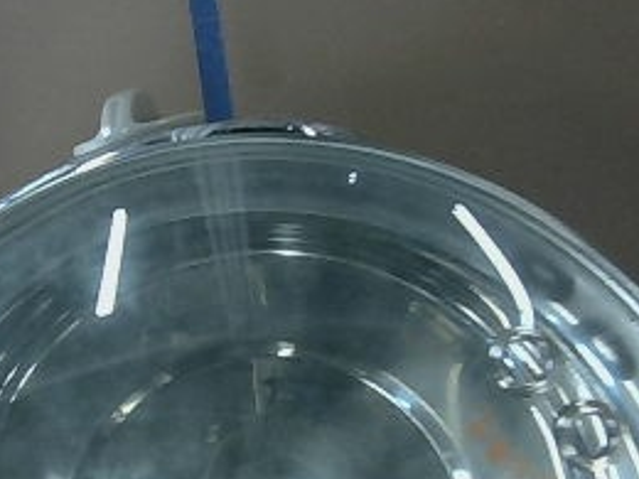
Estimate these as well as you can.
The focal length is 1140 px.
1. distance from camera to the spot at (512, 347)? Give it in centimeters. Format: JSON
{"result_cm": 28.3}
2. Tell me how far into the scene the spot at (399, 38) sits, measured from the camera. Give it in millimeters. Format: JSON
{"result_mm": 406}
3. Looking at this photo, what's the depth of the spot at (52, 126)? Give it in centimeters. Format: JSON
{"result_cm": 40.4}
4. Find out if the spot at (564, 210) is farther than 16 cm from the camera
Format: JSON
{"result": true}
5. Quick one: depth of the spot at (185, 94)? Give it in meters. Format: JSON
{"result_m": 0.405}
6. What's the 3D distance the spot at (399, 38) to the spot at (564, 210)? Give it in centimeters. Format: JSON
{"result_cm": 8.3}
